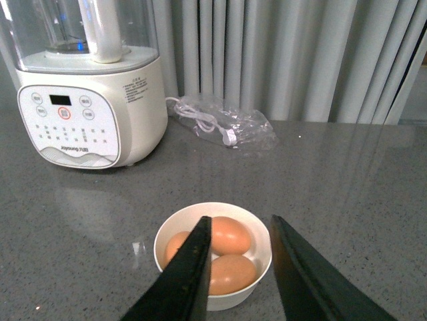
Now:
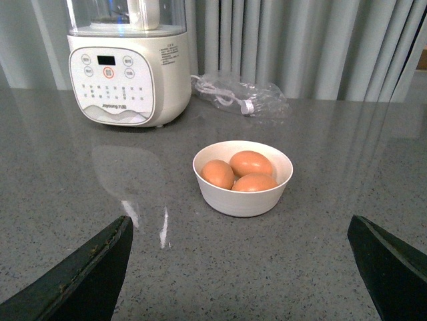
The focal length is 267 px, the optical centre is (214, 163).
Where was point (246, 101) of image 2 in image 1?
[228, 132]
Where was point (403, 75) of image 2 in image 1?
[399, 96]
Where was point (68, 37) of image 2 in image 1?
[16, 70]
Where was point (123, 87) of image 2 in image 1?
[82, 129]
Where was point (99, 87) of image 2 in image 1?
[55, 128]
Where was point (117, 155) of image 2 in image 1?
[76, 209]
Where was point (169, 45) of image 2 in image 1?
[134, 80]
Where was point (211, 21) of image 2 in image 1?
[190, 39]
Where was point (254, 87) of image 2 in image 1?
[237, 116]
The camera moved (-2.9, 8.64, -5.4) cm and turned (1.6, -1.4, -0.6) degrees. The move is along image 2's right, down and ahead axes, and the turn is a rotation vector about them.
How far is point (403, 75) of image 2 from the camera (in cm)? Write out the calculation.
In image 1: (399, 96)
Lens distortion: small
With the camera's turn undone = (399, 96) rotated by (-1.6, 1.4, 0.6) degrees = (408, 105)
Parallax in y = 105 - 75 = 30 px
Pixels from centre = 105 - 163 = -58 px
Depth = (focal length * move down - pixels from centre * move ahead) / parallax = (267 * 8.64 - (-58) * (-5.4)) / 30 = (2306.88 - 313.2) / 30 = 1993.68 / 30 = 66.5 cm
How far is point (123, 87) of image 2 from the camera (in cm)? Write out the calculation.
In image 1: (82, 129)
Lens distortion: small
With the camera's turn undone = (82, 129) rotated by (-1.6, 1.4, 0.6) degrees = (91, 136)
Parallax in y = 136 - 87 = 49 px
Pixels from centre = 136 - 163 = -27 px
Depth = (focal length * move down - pixels from centre * move ahead) / parallax = (267 * 8.64 - (-27) * (-5.4)) / 49 = (2306.88 - 145.8) / 49 = 2161.08 / 49 = 44.1 cm
